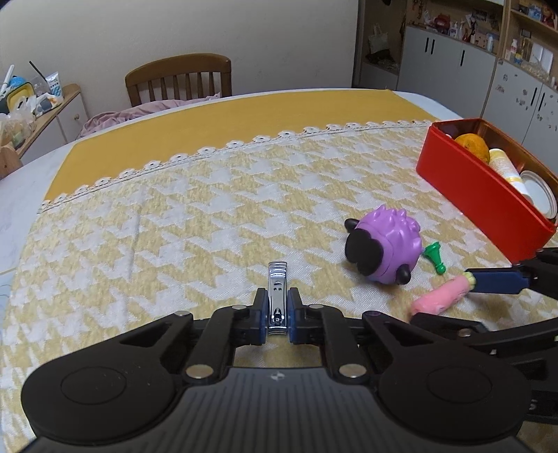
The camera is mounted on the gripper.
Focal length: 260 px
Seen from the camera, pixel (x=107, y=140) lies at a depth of three hundred fifty-two millimetres.
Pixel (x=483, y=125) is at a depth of two hundred eighty-nine millimetres.
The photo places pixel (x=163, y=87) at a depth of eight hundred sixty-nine millimetres.
